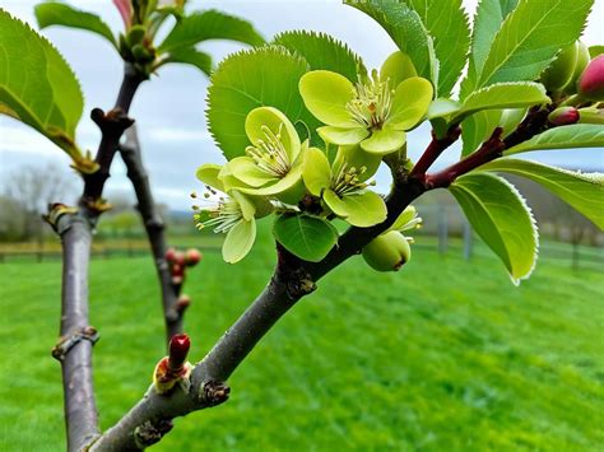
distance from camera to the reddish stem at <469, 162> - 30.6 cm
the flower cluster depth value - 29.3 cm
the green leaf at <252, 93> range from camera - 30.5 cm
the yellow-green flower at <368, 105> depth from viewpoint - 29.6 cm
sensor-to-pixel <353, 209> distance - 29.3 cm
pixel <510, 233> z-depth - 33.5 cm
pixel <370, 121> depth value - 29.8 cm
